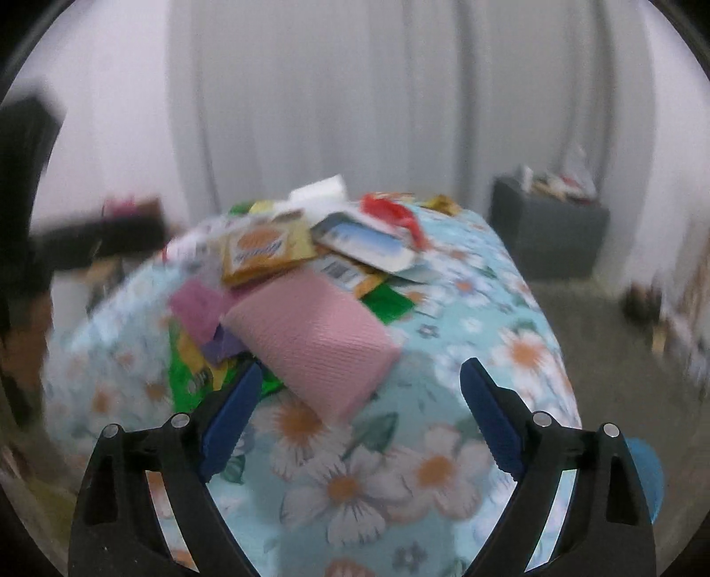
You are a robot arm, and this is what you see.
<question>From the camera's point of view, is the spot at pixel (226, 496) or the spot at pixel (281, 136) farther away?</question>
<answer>the spot at pixel (281, 136)</answer>
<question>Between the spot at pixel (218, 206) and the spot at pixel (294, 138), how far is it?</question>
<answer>approx. 48.0 cm</answer>
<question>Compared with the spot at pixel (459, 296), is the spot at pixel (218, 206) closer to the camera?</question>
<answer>no</answer>
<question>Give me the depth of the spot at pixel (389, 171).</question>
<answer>approx. 109.2 cm</answer>
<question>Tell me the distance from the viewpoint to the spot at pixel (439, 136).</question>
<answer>approx. 96.1 cm</answer>
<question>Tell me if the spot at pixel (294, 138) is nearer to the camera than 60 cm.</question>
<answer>no</answer>
